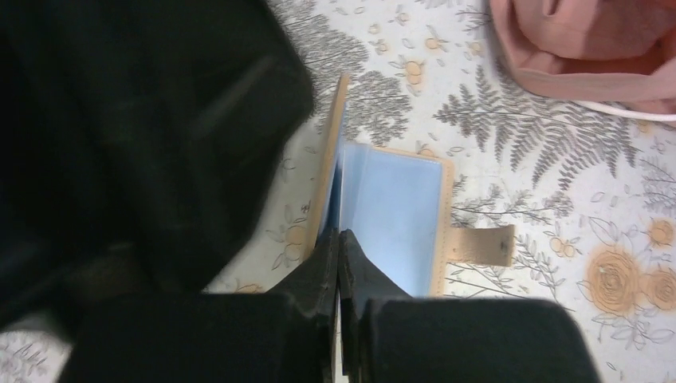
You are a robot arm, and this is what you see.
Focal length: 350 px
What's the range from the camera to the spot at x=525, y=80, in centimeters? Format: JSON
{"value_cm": 22.5}

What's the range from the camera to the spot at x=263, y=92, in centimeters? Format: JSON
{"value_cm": 8.3}

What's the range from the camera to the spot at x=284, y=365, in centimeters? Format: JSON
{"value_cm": 3.5}

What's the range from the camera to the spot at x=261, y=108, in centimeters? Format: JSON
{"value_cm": 8.3}

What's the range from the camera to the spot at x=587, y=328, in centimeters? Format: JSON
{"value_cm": 22.0}

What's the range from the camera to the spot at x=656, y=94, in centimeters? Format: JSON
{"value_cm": 20.8}

